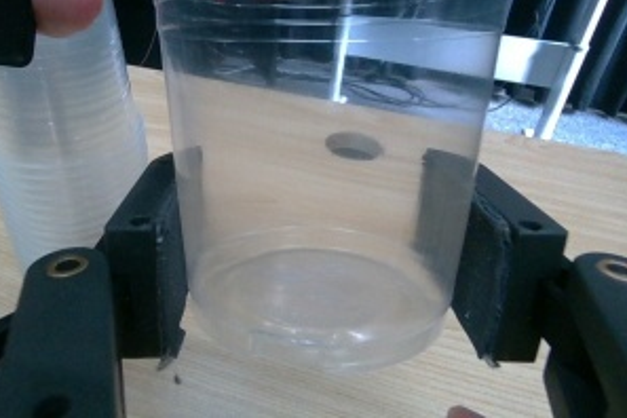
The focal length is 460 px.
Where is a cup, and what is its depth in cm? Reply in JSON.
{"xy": [326, 123], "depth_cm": 6.9}
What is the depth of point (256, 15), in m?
0.06
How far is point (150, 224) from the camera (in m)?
0.08
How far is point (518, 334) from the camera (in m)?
0.08
